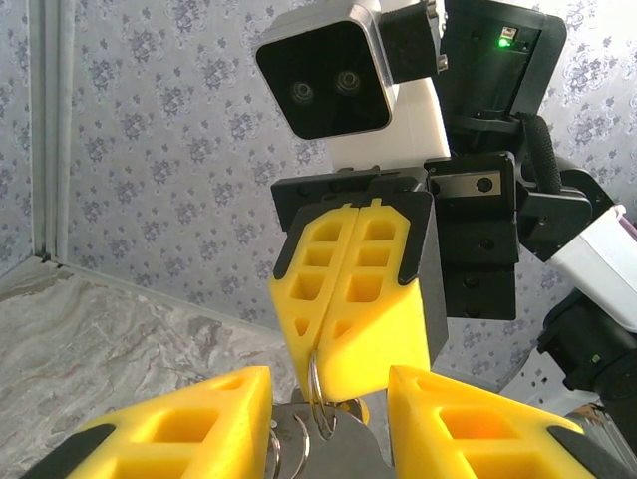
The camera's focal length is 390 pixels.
How far away does pixel (371, 15) sit from the point where this was shot? Measure in centimetres.
Answer:
12.5 cm.
Camera distance of pixel (612, 29)? Measure in centimetres.
Answer:
53.8 cm.
What is the distance between the camera and pixel (428, 294)? Measure in centimetres.
Answer:
12.1 cm.
How far from the camera would you say pixel (600, 251) is? Measure in centimetres.
Answer:
28.6 cm.
Tell me the distance between the camera and pixel (503, 56). Measure in centimetres.
Answer:
18.9 cm.
